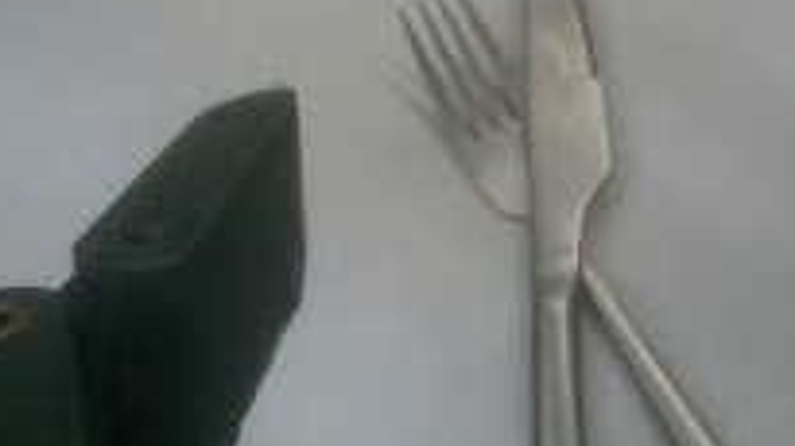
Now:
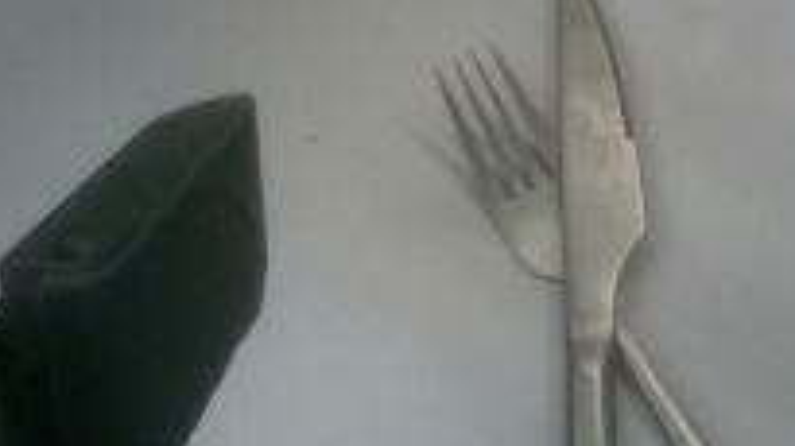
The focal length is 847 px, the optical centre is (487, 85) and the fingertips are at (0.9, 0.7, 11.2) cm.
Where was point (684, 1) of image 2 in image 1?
out of view
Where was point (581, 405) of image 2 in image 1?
[547, 341]
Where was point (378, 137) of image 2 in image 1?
[343, 80]
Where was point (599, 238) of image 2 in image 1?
[564, 176]
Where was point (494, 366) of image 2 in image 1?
[461, 305]
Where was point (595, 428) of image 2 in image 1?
[560, 363]
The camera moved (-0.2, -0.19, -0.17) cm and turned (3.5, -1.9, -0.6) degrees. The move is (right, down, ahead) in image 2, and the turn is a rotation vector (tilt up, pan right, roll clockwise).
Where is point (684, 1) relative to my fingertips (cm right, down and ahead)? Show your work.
Match in image 1: out of view, so can't triangulate
Depth by eye ≈ 25.0 cm
Right of the camera = (x - centre x) * depth / focal length = (684 - 487) * 25.0 / 847 = 5.8 cm
Down from the camera = (y - centre y) * depth / focal length = (1 - 85) * 25.0 / 847 = -2.5 cm
Offset = (right, down, depth) - fingertips = (5.8, -2.5, 25.0) - (0.9, 0.7, 11.2) = (4.9, -3.2, 13.8) cm
Would the fingertips close on that exact spot? no
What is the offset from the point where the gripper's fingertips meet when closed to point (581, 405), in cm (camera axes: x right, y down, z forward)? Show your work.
Match in image 1: (547, 341)
Lens distortion: small
With the camera's turn undone = (547, 341) rotated by (-3.5, 1.9, 0.6) degrees = (574, 400)
Parallax in x = 574 - 581 = -7 px, too small to triangulate
Depth by eye ≈ 18.5 cm
Right of the camera = (x - centre x) * depth / focal length = (581 - 487) * 18.5 / 847 = 2.1 cm
Down from the camera = (y - centre y) * depth / focal length = (405 - 85) * 18.5 / 847 = 7.0 cm
Offset = (right, down, depth) - fingertips = (2.1, 7.0, 18.5) - (0.9, 0.7, 11.2) = (1.2, 6.3, 7.3) cm
Would the fingertips close on that exact spot? no
